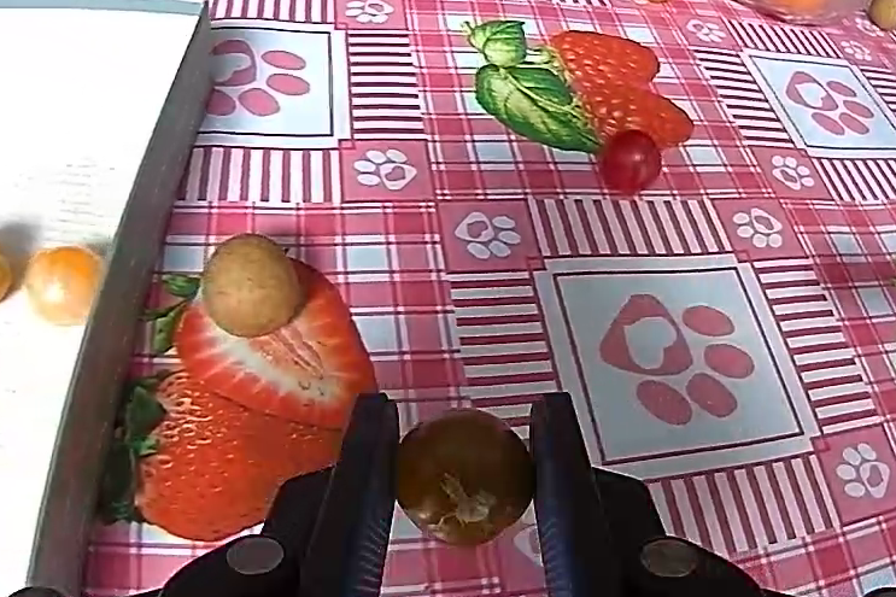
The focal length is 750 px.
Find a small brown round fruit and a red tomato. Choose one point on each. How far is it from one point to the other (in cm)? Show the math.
Small brown round fruit: at (467, 480), depth ≈ 11.1 cm
Red tomato: at (627, 164), depth ≈ 24.1 cm
Gap across the image ≈ 8.0 cm
Depth gap = 24.1 - 11.1 = 13.0 cm
Total distance = sqrt(gap across the image^2 + depth gap^2) = sqrt(8.0^2 + 13.0^2) = 15.3 cm
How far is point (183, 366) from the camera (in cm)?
18.4
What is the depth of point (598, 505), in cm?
8.9
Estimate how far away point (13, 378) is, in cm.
16.6
